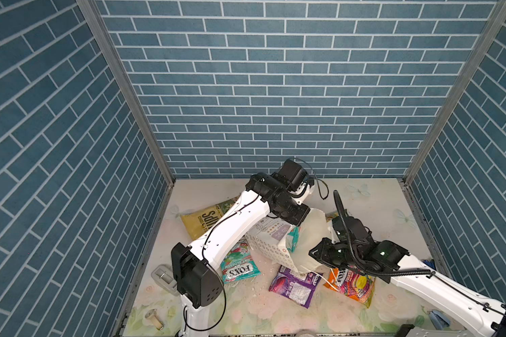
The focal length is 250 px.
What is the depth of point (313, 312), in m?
0.841
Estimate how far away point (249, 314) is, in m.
0.838
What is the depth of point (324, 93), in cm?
93.4
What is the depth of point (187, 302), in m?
0.541
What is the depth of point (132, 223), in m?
0.952
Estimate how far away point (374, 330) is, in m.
0.807
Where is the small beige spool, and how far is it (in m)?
(151, 314), 0.815 m
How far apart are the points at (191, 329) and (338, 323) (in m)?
0.477
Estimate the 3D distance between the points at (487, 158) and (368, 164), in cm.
47.3
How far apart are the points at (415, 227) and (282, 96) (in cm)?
77.8
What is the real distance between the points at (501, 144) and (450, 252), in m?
0.439
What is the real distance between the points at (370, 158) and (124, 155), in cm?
103.2
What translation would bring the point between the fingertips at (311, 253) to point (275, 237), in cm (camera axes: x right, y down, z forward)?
-11.4, -4.6, 3.3
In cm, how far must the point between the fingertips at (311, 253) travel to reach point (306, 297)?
17.8
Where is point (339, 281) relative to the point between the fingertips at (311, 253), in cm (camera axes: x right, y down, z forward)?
11.1, 11.9, 9.9
